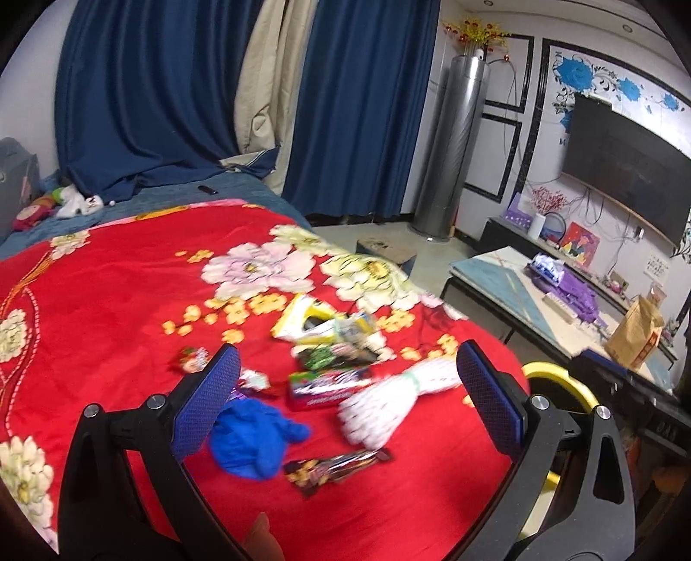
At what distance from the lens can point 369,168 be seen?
200.0 centimetres

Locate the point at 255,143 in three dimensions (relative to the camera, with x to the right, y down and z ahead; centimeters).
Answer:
(-51.2, -74.9, 132.3)

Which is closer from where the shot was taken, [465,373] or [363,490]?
[465,373]

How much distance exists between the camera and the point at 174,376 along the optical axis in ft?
0.63

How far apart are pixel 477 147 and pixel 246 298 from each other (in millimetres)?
2520

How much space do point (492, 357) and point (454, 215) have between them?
229.7 cm

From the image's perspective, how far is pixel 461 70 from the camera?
5.341ft

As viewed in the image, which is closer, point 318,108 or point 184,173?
point 184,173

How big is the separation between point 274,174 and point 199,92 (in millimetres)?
773

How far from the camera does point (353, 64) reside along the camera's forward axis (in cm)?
142.2

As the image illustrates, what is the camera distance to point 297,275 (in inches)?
15.31

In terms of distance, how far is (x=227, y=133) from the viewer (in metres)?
1.28

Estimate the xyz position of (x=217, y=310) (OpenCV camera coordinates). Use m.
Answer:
(-0.152, 0.042, 0.289)

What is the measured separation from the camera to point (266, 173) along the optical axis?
136.2cm

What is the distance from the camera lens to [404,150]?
2024 mm

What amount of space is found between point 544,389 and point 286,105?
1.72 meters

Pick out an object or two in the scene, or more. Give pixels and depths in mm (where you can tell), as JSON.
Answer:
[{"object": "dark snack wrapper", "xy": [337, 466], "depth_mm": 152}, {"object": "red wrapper", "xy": [324, 389], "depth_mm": 209}, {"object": "white foam net", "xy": [389, 401]}, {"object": "red flowered blanket", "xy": [108, 302]}, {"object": "yellow-white packet", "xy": [315, 324], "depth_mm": 294}, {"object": "blue glove", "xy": [255, 436], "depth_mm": 148}]

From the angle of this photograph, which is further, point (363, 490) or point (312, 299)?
point (312, 299)
